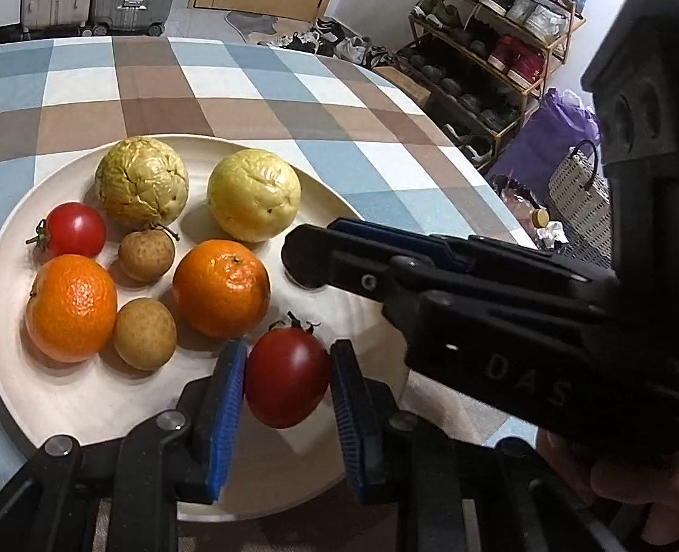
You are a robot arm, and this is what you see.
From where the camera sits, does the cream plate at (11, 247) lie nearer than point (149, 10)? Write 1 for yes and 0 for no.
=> 1
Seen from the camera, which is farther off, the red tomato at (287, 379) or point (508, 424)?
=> I think point (508, 424).
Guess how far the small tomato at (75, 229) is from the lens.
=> About 146 millimetres.
